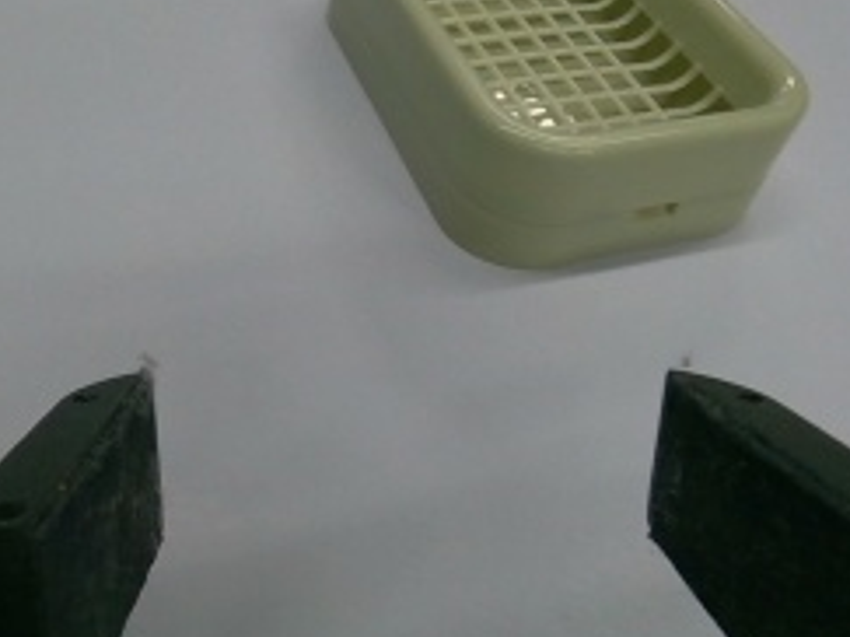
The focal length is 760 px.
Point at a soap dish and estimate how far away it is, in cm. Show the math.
Location: (568, 103)
Opposite edges: (379, 113), (802, 113)
Size in pixels = 802 - 379 = 423 px
True size ~ 9.8 cm
Distance = focal length * true size / size in pixels = 760 * 9.8 / 423 = 17.6 cm
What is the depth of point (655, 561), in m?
0.14
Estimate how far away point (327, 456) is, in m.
0.14
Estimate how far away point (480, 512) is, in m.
0.14
